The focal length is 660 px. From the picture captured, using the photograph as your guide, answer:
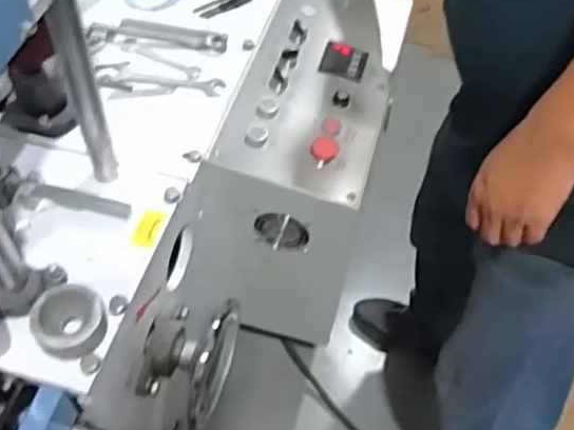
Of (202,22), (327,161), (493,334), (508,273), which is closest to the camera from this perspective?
(508,273)

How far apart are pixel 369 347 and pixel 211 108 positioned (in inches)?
30.27

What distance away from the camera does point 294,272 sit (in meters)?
1.496

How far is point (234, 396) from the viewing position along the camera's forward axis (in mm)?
1404

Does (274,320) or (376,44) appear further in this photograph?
(274,320)

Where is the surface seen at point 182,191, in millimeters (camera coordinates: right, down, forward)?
(-138, -31, 864)

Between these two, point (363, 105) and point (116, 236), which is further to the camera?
point (363, 105)

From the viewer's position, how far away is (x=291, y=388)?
1.457 metres

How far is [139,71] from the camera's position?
1.011m

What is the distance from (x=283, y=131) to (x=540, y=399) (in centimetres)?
50.7

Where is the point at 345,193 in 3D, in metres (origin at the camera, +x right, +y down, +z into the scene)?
(0.083, -0.031, 0.934)

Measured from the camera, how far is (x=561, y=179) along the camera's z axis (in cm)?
58.7

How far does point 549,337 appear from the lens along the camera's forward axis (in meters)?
0.781

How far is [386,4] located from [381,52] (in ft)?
0.355

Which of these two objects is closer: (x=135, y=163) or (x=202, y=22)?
(x=135, y=163)

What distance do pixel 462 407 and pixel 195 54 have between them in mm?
676

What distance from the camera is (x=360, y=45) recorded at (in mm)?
1120

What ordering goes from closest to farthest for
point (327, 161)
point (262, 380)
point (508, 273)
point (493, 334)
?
point (508, 273)
point (493, 334)
point (327, 161)
point (262, 380)

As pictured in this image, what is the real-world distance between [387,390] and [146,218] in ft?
2.796

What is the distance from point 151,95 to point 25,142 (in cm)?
19.3

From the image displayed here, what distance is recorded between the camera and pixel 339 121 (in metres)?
1.000

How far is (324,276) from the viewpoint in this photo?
1506mm

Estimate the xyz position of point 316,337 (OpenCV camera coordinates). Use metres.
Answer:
(0.066, 0.280, 1.499)
